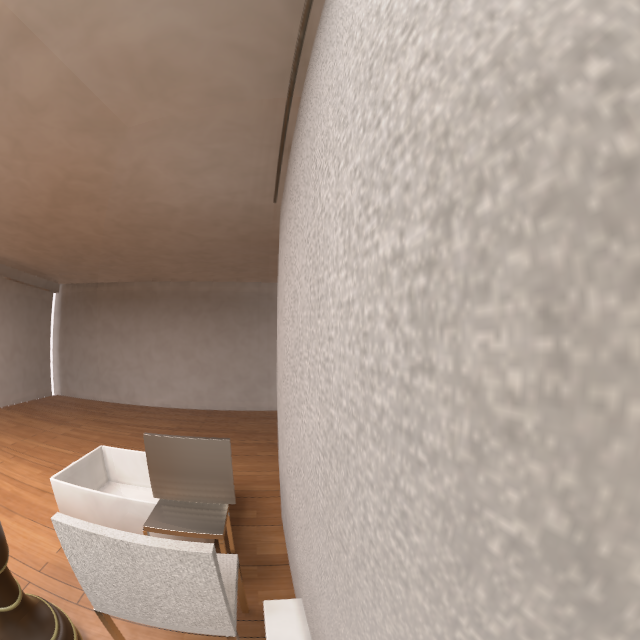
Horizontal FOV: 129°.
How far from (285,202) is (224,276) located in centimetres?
460.4

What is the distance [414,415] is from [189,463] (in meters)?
1.863

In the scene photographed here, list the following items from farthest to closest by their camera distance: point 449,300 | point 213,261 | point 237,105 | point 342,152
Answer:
1. point 213,261
2. point 237,105
3. point 342,152
4. point 449,300

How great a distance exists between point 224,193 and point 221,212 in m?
0.441

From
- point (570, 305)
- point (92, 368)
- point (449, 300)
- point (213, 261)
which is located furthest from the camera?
point (92, 368)

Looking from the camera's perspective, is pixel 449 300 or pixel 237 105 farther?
pixel 237 105

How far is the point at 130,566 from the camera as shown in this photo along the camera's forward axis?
0.511 metres

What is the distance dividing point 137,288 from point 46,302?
9.158 feet

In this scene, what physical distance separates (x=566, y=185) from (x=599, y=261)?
0.032m

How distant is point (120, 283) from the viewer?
5.819 m

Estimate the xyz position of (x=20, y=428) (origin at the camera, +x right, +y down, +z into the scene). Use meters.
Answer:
(-4.941, 1.790, 2.542)

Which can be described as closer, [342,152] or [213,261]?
[342,152]

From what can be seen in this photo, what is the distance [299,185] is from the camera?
0.919 m

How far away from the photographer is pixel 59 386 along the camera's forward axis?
518.6cm

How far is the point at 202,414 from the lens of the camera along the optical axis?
5571 mm

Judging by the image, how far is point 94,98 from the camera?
0.957 m

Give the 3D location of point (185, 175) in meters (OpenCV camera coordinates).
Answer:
(-1.175, -1.262, 2.071)

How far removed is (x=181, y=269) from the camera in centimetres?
512.5

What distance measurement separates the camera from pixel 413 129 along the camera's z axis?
17.5cm

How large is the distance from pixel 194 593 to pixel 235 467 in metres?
2.815

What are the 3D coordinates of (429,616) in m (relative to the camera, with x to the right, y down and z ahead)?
(0.078, 0.212, 0.112)

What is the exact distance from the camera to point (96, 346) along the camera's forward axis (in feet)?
18.233

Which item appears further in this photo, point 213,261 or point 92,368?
point 92,368
